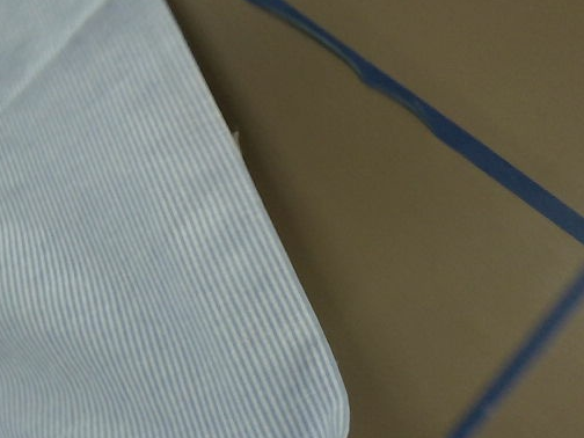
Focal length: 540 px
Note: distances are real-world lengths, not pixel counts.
Quick check: how far is the spot at pixel 50,399 from the spot at pixel 197,334? 8 centimeters
Of the spot at pixel 197,334 and the spot at pixel 403,184, which is a longer way from the camera? the spot at pixel 403,184
So how far away from us is the spot at pixel 197,182 in this picture? 22 centimeters
Is the gap between the camera and the spot at pixel 392,129 smaller than 14 centimeters? Yes or no? no
Where along the depth axis is the spot at pixel 249,214, counting from the camera? 22 centimeters
